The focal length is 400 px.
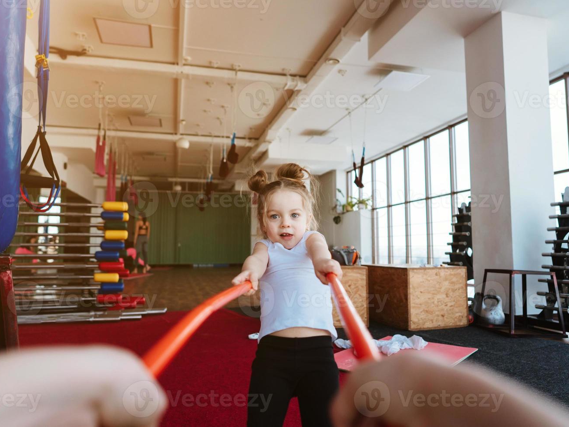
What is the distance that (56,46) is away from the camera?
5620 mm

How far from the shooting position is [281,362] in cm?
124

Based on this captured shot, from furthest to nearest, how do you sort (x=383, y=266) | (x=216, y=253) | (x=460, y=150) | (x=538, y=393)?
(x=216, y=253) → (x=460, y=150) → (x=383, y=266) → (x=538, y=393)

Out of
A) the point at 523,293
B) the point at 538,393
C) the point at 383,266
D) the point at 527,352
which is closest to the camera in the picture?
the point at 538,393

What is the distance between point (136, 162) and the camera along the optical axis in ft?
40.8

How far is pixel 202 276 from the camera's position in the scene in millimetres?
11073

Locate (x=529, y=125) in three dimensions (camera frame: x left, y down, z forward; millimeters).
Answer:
(-2648, -953, 4301)

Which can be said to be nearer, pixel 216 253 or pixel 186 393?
pixel 186 393

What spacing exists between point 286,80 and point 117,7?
8.85 ft

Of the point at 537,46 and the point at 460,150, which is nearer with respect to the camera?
the point at 537,46

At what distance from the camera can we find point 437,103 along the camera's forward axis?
7530mm

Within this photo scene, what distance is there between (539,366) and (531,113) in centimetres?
282

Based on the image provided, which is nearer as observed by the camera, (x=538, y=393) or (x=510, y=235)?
(x=538, y=393)

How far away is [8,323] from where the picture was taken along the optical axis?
1.62 m

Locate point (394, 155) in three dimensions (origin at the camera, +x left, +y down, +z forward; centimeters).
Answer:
(-300, -158, 1091)

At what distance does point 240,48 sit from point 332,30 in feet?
4.43

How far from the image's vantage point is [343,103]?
25.0 ft

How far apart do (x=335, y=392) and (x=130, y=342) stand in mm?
2798

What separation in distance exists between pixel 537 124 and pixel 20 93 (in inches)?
185

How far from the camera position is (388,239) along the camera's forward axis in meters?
10.9

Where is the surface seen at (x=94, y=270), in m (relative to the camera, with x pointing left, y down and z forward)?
(3.64, 1.10, 7.66)

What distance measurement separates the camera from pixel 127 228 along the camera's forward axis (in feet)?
48.8

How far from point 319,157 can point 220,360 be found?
813 cm
